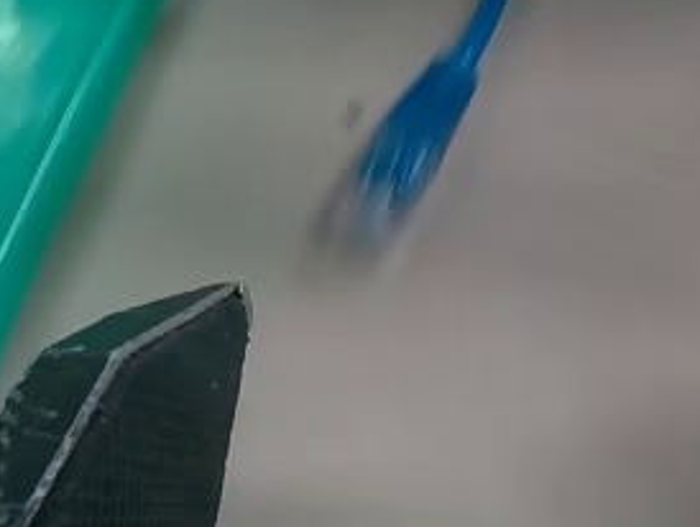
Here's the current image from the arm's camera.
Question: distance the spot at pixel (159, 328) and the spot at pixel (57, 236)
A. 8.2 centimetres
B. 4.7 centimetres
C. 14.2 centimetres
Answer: A.

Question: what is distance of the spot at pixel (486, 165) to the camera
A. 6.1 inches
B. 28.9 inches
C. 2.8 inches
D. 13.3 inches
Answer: A.

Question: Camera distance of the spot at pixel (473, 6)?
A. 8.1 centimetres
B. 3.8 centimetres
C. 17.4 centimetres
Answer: C.

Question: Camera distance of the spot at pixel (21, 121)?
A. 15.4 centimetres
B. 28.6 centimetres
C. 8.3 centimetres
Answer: A.

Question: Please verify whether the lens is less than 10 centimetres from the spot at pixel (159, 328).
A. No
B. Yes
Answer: B.

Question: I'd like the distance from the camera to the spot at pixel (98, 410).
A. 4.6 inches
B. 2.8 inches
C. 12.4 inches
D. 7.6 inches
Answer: B.

